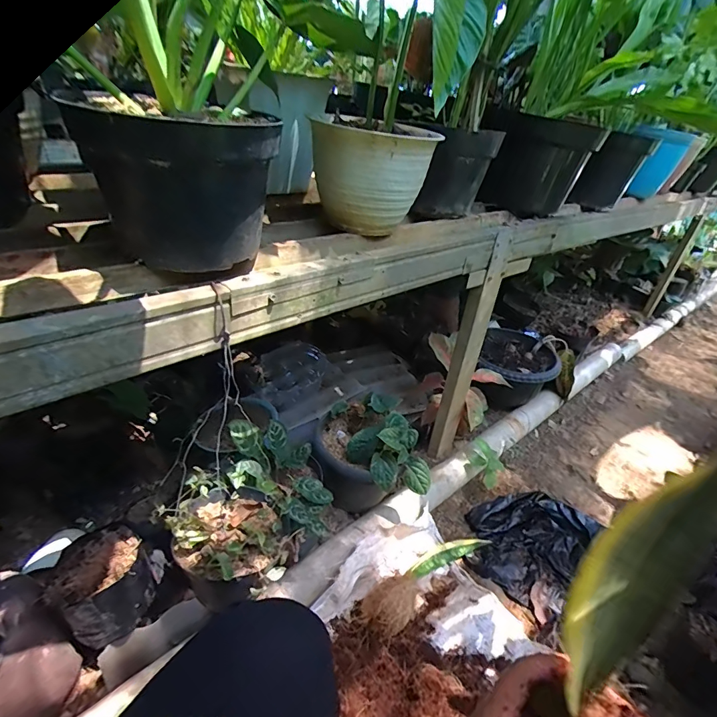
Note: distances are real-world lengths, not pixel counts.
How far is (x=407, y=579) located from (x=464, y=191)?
0.81 metres

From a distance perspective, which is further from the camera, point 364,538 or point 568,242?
point 568,242

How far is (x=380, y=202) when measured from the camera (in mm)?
625

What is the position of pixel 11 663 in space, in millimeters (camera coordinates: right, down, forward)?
(-467, 410, 546)

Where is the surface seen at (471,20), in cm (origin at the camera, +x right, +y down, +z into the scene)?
(16.1, -48.0, 57.7)

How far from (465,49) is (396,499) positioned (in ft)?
3.03

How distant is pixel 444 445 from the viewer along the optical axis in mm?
1152

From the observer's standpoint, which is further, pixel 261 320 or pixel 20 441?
pixel 20 441

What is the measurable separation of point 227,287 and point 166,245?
0.08m

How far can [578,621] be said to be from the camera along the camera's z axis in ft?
0.79

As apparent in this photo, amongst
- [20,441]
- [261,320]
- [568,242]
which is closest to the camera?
[261,320]

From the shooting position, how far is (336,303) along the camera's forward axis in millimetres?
620

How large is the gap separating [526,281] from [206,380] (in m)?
1.65

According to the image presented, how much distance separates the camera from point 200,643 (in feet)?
1.45

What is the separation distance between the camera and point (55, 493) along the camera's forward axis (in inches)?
41.64

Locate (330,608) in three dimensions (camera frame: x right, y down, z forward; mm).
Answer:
(-55, 485, 788)

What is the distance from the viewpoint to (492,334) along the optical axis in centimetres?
165.5

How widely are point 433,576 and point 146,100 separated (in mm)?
1051

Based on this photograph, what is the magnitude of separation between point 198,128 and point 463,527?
1.05 metres

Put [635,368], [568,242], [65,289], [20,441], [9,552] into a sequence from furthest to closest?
[635,368]
[568,242]
[20,441]
[9,552]
[65,289]

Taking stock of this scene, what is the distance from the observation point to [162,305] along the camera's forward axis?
17.40 inches

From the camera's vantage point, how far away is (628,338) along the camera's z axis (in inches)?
84.86

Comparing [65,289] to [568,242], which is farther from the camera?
[568,242]
